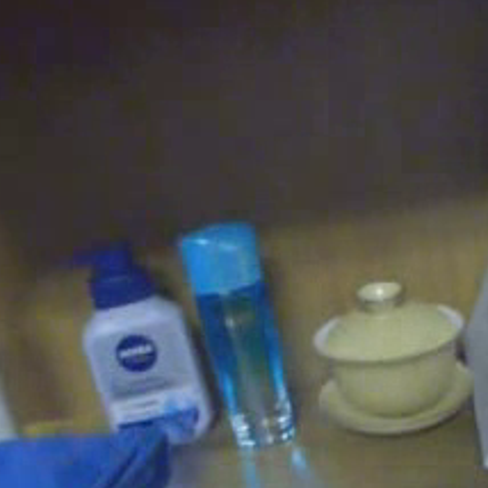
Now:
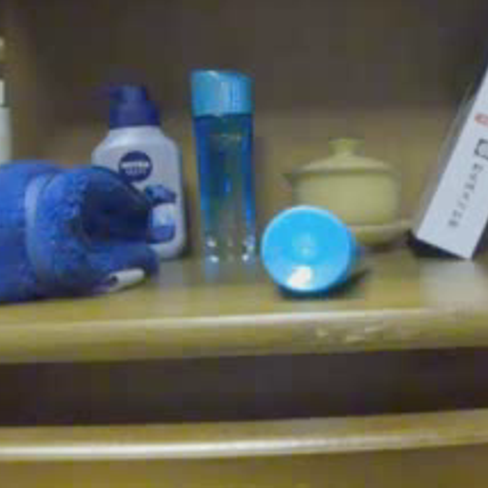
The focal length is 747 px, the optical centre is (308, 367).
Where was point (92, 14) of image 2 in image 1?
[35, 120]
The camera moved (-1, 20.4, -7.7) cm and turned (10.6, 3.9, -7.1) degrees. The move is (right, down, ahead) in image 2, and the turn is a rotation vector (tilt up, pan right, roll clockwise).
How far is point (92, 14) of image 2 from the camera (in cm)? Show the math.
In image 1: (35, 120)
Lens distortion: too large to triangulate
Estimated depth ≈ 51.7 cm
